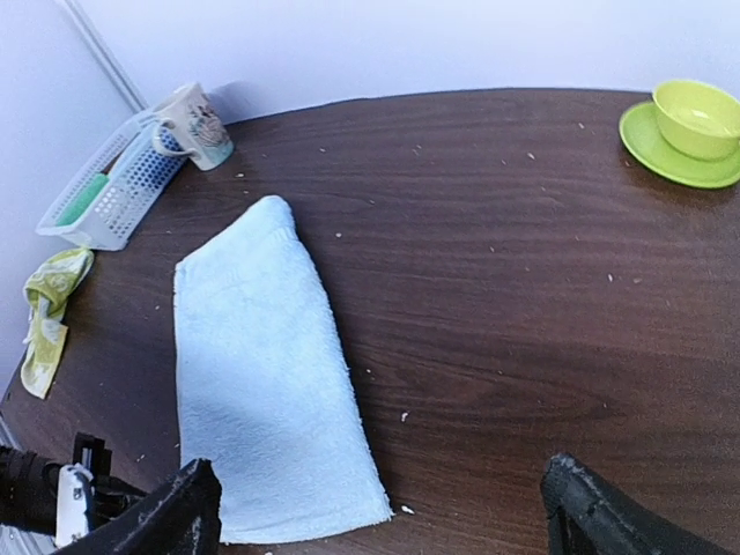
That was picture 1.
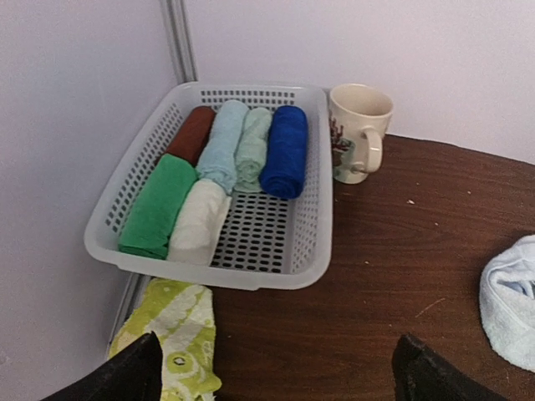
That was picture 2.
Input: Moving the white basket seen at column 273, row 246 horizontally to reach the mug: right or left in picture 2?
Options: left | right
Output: right
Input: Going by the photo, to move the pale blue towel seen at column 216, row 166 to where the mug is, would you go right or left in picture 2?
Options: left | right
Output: right
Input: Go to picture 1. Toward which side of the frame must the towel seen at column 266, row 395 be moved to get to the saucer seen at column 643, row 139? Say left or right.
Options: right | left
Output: right
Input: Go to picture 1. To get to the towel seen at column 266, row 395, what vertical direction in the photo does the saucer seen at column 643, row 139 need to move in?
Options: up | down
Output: down
